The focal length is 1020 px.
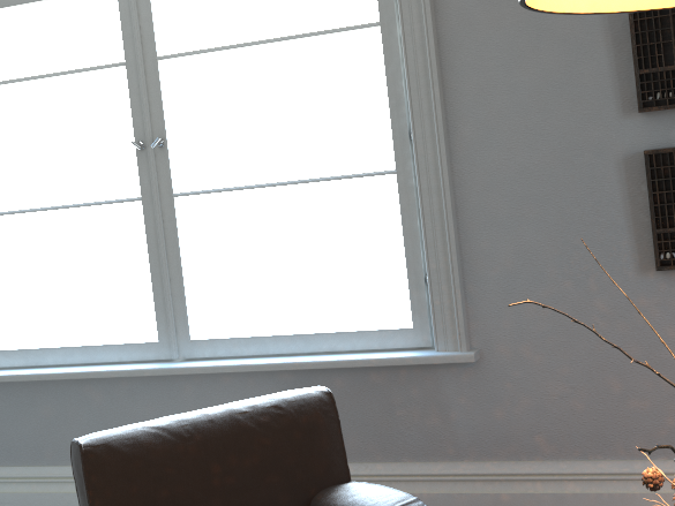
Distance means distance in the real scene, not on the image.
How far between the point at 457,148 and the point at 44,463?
2.31 m

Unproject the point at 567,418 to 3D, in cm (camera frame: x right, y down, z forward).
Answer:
(83, 60, 365)

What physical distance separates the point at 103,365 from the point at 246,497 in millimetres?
1533

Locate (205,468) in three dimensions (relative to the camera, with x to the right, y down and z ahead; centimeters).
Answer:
(-38, 63, 307)

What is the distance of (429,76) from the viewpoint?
368 centimetres

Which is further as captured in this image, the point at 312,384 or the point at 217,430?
the point at 312,384

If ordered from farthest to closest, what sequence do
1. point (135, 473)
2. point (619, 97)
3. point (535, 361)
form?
point (535, 361)
point (619, 97)
point (135, 473)

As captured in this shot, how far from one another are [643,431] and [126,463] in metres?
1.75

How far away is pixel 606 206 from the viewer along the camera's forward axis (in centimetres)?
350

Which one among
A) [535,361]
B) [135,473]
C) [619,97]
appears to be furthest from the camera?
[535,361]

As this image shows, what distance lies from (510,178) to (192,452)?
4.78ft

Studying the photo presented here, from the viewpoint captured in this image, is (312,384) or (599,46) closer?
(599,46)

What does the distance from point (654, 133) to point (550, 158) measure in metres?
0.37

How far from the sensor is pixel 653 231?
11.1 ft

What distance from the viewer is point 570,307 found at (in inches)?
141

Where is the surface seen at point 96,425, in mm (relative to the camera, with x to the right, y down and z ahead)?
(-1009, 728, 4471)

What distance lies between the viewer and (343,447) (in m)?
3.28

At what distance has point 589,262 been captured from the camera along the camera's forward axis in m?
3.55

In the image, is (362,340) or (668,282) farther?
(362,340)

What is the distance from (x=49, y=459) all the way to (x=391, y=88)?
2220 millimetres

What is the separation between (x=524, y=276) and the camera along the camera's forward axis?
3.65 meters

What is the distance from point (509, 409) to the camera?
3.73 m

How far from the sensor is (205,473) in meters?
3.07
